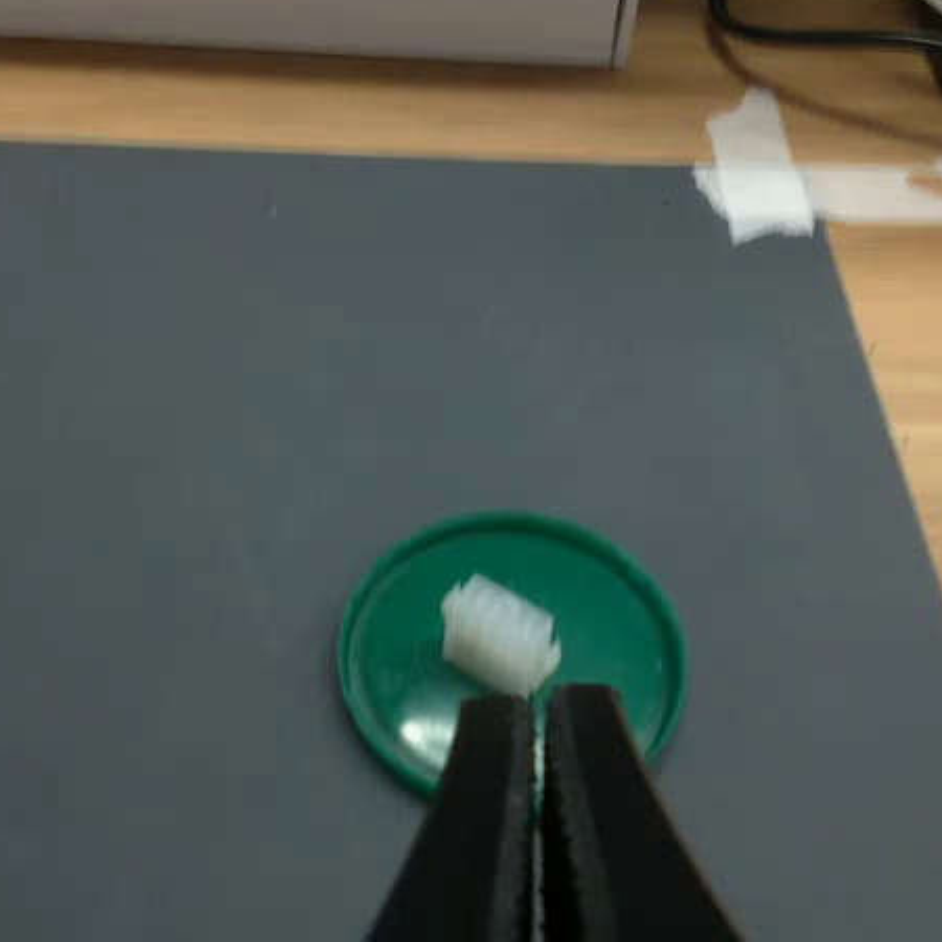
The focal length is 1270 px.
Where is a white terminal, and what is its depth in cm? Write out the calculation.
Location: (497, 635)
Edges: (441, 606), (554, 670)
Size in pixels = sqrt((554 - 441)**2 + (670 - 606)**2) = 130 px
Actual size ~ 3.2 cm
Depth = focal length * actual size / size in pixels = 1270 * 3.2 / 130 = 31.3 cm
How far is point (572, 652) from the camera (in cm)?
32.3
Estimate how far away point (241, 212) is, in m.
0.45
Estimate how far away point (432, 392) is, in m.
0.39
